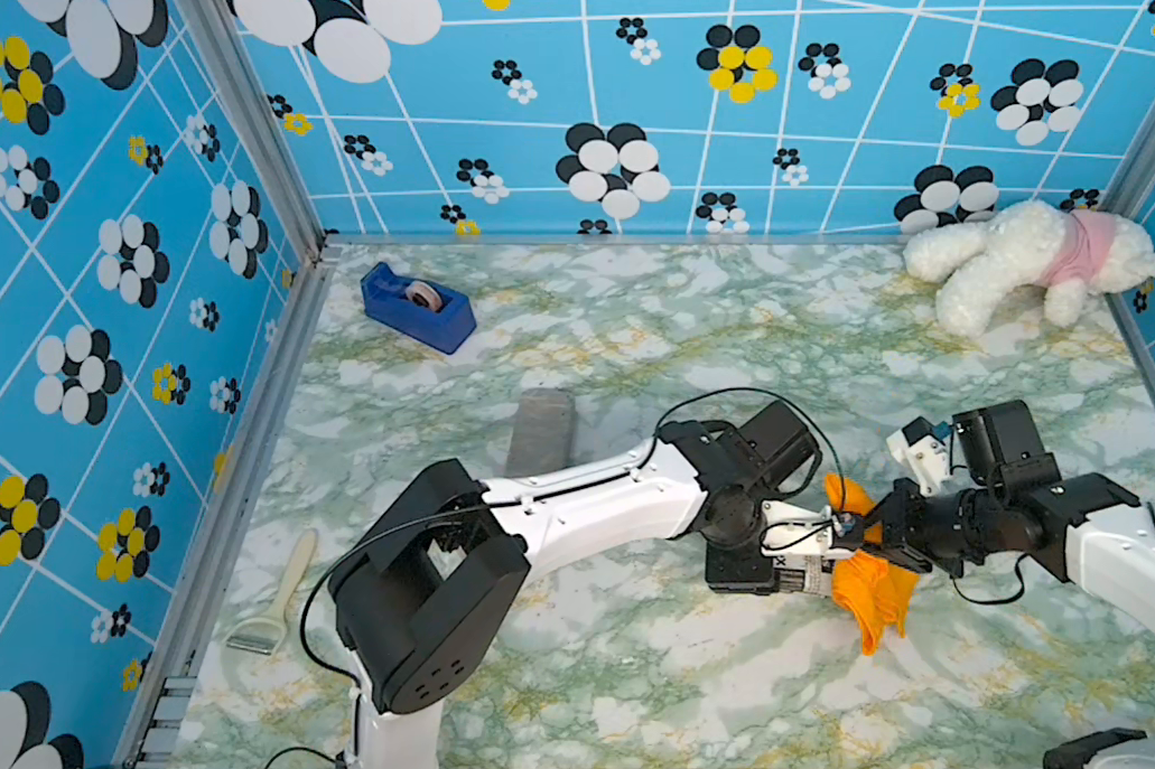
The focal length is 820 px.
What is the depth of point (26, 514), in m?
0.722
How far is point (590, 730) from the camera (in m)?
0.812
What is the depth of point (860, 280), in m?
1.183
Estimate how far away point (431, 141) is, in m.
1.144
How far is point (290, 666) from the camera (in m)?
0.848
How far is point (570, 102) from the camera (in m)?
1.094
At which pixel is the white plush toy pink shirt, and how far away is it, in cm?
(1065, 255), 108.1 cm
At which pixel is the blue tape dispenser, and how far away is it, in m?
(441, 320), 1.066 m
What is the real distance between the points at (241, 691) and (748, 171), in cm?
88.2
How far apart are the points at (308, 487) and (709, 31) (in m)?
0.732
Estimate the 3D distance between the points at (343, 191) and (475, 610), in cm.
89.7
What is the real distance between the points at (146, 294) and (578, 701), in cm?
62.8
